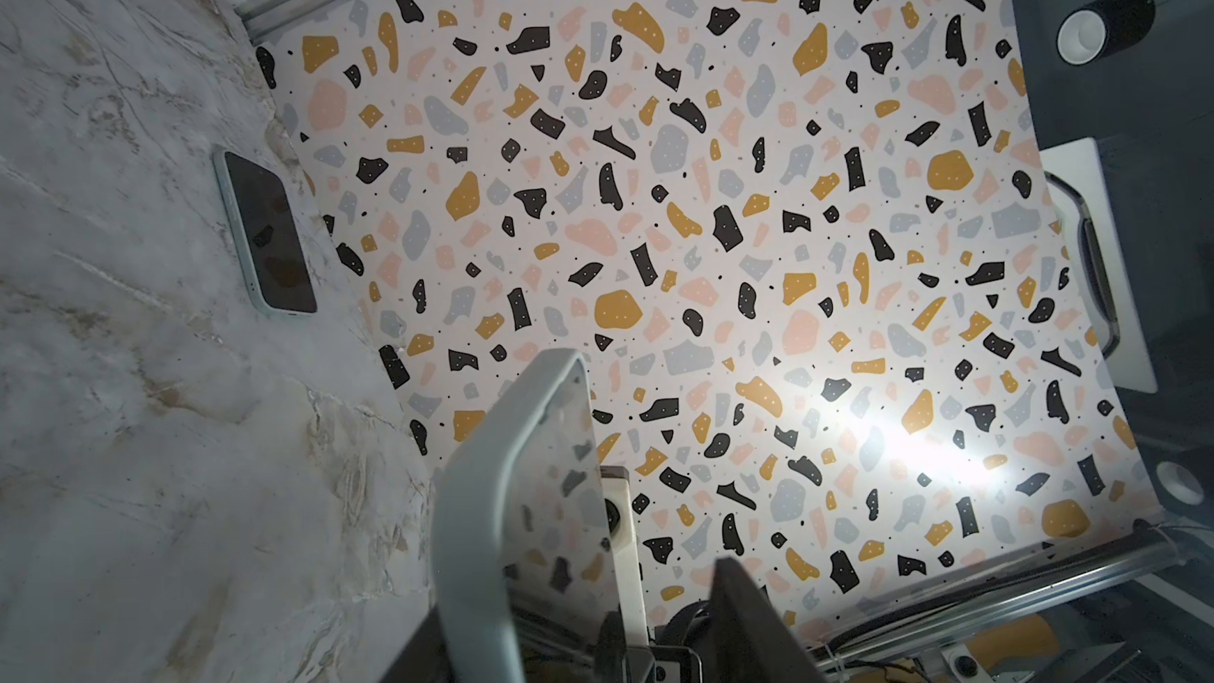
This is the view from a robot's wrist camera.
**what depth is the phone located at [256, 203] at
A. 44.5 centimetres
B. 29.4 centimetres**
A

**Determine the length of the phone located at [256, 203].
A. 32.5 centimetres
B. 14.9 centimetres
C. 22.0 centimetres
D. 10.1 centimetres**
B

